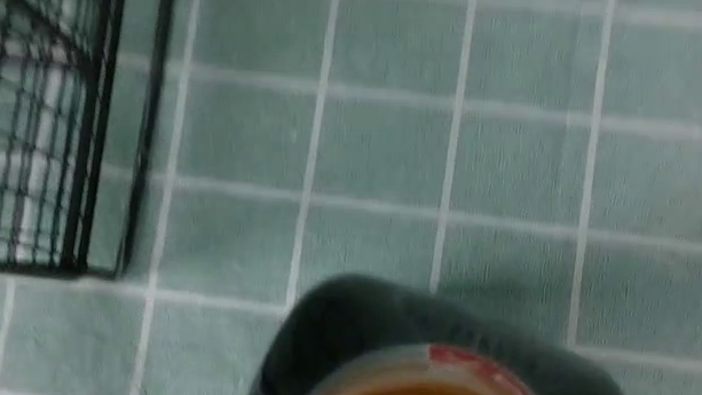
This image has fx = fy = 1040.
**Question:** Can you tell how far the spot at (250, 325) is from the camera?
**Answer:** 356mm

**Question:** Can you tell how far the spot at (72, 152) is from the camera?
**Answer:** 366mm

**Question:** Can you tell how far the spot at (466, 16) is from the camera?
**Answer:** 366mm

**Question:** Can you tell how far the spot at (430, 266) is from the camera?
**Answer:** 354mm

